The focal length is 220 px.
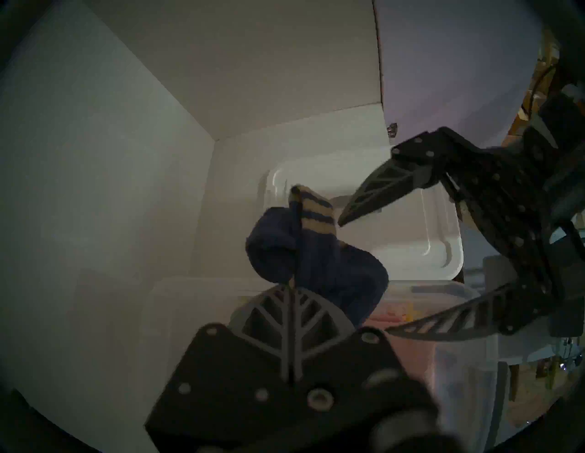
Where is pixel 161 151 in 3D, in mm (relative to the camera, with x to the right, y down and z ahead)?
(-320, -183, 518)

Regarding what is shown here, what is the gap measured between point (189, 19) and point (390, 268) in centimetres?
63.4

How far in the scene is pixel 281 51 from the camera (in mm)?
445

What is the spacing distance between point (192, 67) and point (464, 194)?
60.8 cm

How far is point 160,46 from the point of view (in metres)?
0.417

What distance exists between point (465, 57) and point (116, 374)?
3.246ft

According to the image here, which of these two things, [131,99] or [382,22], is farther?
[131,99]

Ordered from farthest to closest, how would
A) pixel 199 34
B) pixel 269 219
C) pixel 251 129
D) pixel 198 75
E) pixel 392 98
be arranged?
pixel 251 129 > pixel 392 98 > pixel 198 75 > pixel 199 34 > pixel 269 219

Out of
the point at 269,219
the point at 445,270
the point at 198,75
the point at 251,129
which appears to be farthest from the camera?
the point at 251,129

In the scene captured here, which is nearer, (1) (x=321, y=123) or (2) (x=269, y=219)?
(2) (x=269, y=219)

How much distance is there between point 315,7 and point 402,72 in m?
0.249

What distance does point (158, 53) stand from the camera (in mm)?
433

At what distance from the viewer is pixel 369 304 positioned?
133mm

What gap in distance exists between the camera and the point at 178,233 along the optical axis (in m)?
0.549

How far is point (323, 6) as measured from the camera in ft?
1.145

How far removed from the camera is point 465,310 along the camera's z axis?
4.39 inches

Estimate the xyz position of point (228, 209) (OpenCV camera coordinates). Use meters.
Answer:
(-0.169, -0.044, 0.596)

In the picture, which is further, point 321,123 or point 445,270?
point 321,123

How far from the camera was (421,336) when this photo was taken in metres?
0.118

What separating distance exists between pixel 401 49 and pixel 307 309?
574 millimetres

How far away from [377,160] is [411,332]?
433mm

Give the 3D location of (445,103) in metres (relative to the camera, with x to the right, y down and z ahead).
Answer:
(0.419, -0.330, 0.530)

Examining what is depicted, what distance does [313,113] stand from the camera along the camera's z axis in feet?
1.999
